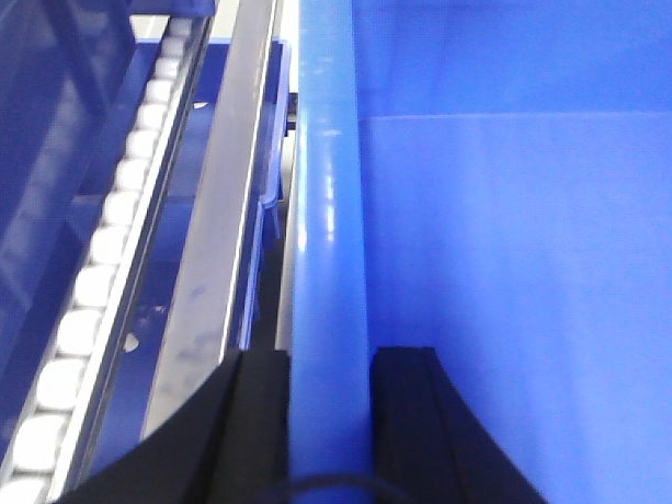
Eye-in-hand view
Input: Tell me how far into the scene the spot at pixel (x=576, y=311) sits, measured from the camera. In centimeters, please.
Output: Roughly 28.3 cm
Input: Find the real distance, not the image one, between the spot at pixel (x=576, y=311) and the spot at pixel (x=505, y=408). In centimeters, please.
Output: Roughly 6.3 cm
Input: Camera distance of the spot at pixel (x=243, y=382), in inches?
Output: Roughly 3.9 in
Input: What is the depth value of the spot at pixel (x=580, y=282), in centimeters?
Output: Roughly 29.0 cm
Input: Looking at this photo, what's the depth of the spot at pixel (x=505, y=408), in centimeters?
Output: Roughly 26.6 cm
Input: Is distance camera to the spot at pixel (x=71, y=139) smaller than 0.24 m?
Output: No
